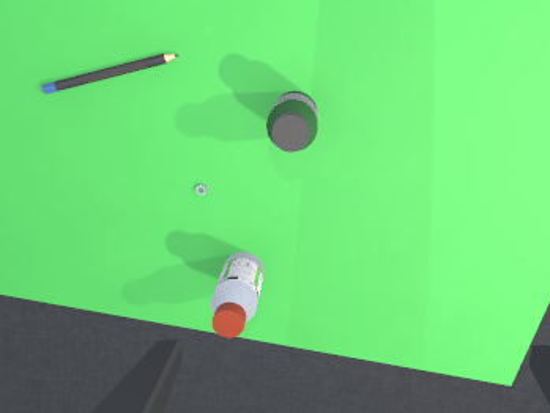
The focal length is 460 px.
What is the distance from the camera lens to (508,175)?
0.454 m

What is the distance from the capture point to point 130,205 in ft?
1.645

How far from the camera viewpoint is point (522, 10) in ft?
1.308

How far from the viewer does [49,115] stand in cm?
47.3

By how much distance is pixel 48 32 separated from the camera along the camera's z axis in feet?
1.454

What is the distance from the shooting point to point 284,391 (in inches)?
61.20

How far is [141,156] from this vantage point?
0.480 metres

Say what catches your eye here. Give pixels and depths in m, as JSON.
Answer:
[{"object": "pencil", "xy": [107, 73], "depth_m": 0.444}, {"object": "bottle", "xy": [293, 122], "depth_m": 0.365}]
